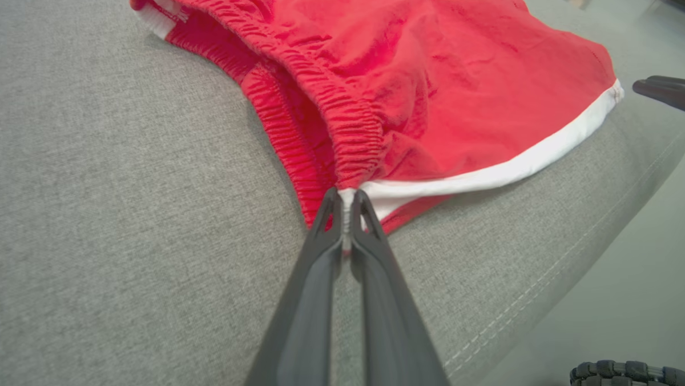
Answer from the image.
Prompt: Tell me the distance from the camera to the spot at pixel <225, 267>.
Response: 0.105 metres

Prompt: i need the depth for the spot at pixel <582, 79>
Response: 0.221 metres

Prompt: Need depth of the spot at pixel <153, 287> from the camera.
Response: 0.096 metres

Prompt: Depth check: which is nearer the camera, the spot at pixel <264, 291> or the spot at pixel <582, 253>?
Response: the spot at pixel <264, 291>

